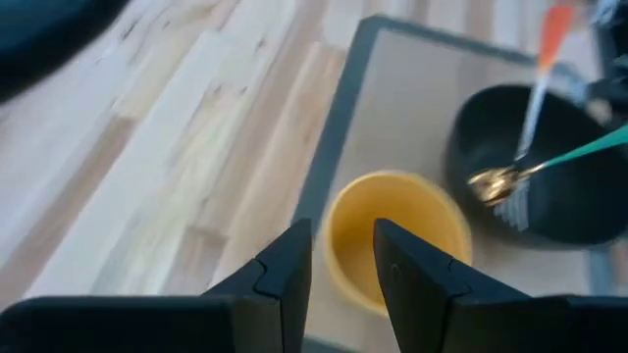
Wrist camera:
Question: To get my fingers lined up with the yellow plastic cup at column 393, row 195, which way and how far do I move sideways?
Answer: About 0.042 m to the right, I think.

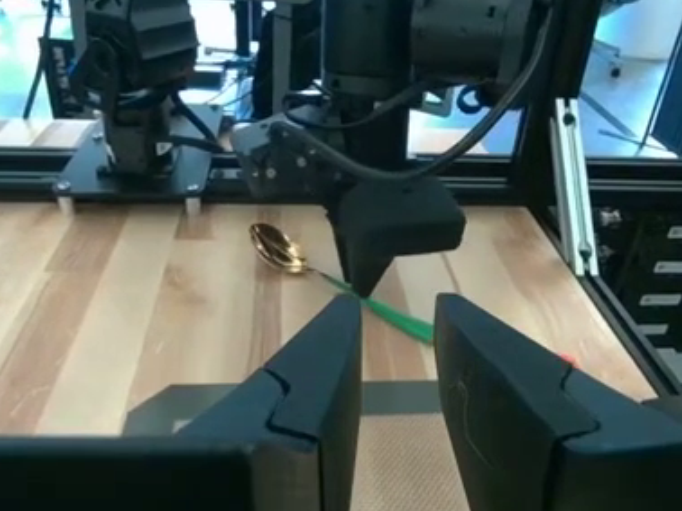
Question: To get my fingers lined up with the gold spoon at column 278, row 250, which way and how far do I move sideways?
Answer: About 0.068 m to the left, I think.

